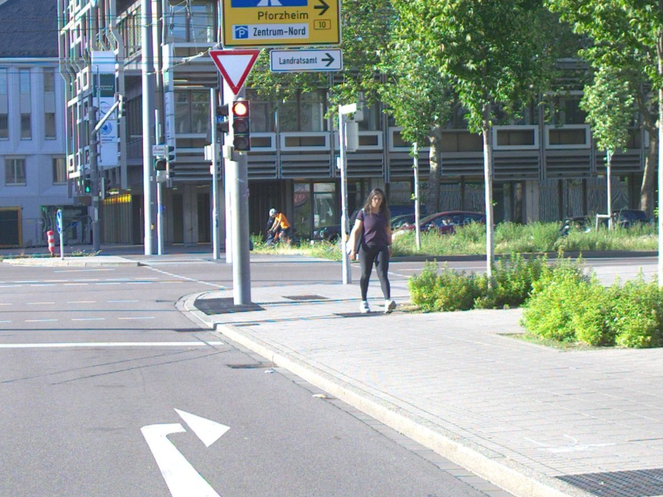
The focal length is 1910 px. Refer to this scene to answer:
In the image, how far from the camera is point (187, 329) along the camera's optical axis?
25.4 meters

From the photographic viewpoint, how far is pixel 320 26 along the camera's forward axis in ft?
99.7

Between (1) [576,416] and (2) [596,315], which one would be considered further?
(2) [596,315]

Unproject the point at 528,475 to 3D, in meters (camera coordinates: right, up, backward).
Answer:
(1.09, -1.26, -10.64)

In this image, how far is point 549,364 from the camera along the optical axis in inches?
684

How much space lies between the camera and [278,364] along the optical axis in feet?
64.7

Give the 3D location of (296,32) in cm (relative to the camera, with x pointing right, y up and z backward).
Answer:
(-55, 342, -3037)

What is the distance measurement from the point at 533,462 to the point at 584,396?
134 inches

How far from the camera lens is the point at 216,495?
10642 millimetres

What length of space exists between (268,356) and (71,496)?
33.8 ft

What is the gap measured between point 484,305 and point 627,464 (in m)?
14.9

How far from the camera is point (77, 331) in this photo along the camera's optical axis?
2526cm

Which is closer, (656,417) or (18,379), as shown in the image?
(656,417)

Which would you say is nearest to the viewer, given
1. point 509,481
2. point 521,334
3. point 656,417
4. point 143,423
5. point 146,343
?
point 509,481

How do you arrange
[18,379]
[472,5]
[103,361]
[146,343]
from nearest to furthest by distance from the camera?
[18,379]
[103,361]
[146,343]
[472,5]

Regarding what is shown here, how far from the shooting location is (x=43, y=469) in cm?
1183

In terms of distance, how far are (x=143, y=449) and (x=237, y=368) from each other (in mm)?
6827

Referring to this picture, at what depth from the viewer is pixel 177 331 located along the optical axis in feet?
82.8

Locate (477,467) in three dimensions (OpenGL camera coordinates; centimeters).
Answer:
(89, -133, -1169)

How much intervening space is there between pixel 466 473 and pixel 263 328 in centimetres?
1244

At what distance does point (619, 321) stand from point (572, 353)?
69 cm

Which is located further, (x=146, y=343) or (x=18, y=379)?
(x=146, y=343)

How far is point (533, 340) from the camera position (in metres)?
20.7
